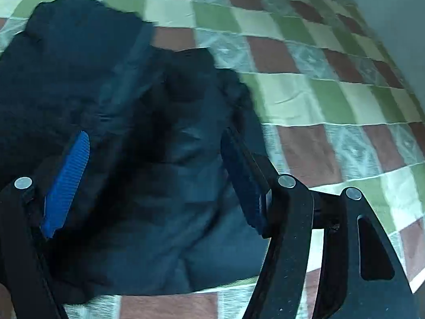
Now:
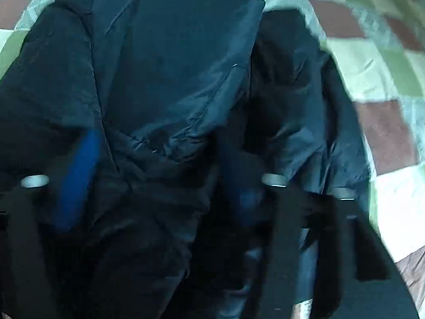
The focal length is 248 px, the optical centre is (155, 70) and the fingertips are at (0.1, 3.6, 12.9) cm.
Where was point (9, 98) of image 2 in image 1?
out of view
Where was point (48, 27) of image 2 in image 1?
[17, 51]
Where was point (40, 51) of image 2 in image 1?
[8, 72]
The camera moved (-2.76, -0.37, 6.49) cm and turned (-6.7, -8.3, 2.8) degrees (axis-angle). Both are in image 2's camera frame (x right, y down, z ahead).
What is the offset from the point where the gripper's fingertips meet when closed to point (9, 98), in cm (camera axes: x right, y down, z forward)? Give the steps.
Match in image 1: out of view, so can't triangulate
Depth by eye ~ 12.8 cm
Right of the camera ~ -8.6 cm
Down from the camera ~ 1.7 cm
From the fingertips = (right, down, depth) - fingertips = (-8.6, 1.7, 12.8) - (0.1, 3.6, 12.9) = (-8.7, -1.9, -0.1) cm
Would the fingertips close on that exact spot? no
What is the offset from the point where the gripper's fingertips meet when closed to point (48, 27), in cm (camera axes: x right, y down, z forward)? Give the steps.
Match in image 1: (17, 51)
Lens distortion: too large to triangulate
Depth by eye ~ 15.3 cm
Right of the camera ~ -7.2 cm
Down from the camera ~ -2.8 cm
From the fingertips = (right, down, depth) - fingertips = (-7.2, -2.8, 15.3) - (0.1, 3.6, 12.9) = (-7.3, -6.4, 2.4) cm
Would the fingertips close on that exact spot? no
